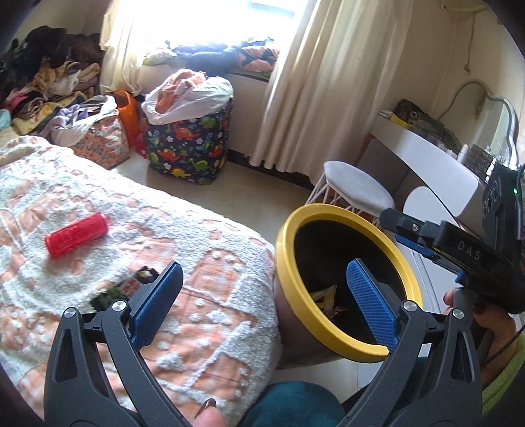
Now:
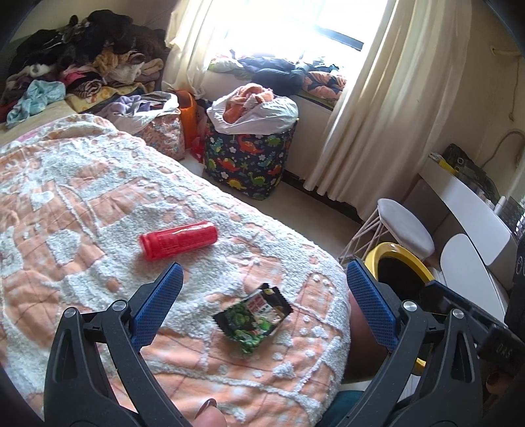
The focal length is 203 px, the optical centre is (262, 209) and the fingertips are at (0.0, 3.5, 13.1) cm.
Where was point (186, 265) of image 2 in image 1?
[84, 257]
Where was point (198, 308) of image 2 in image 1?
[88, 297]
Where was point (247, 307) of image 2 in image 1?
[122, 292]
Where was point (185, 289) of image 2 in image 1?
[80, 280]
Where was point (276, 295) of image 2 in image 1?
[154, 277]
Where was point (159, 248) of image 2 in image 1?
[56, 244]
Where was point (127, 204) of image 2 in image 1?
[42, 211]
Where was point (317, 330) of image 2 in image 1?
[215, 316]
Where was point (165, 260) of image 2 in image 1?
[68, 255]
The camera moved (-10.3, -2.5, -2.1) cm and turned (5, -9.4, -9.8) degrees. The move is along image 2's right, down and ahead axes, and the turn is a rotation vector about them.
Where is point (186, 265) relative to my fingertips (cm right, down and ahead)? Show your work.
Match in image 1: (84, 257)
Lens distortion: too large to triangulate
Depth by eye ~ 20.9 cm
Right of the camera ~ -8.4 cm
Down from the camera ~ 6.2 cm
Offset = (right, down, depth) - fingertips = (-8.4, 6.2, 20.9) - (0.0, 3.5, 13.1) = (-8.4, 2.7, 7.8) cm
Between the fingers? no
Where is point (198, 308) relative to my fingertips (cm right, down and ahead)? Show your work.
Match in image 1: (88, 297)
Lens distortion: too large to triangulate
Depth by eye ~ 17.5 cm
Right of the camera ~ -6.3 cm
Down from the camera ~ 9.8 cm
Offset = (right, down, depth) - fingertips = (-6.3, 9.8, 17.5) - (0.0, 3.5, 13.1) = (-6.3, 6.3, 4.4) cm
Between the fingers? no
